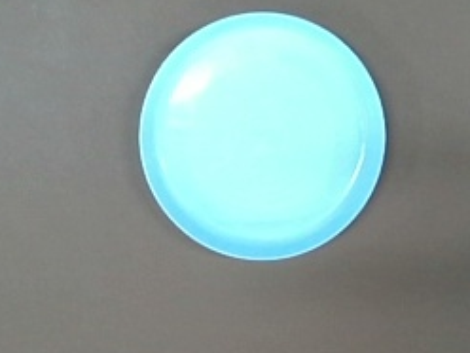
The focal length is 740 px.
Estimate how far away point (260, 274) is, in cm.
59.1
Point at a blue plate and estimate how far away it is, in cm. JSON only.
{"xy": [262, 135], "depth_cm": 56.7}
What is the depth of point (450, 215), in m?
0.584
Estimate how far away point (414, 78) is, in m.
0.567
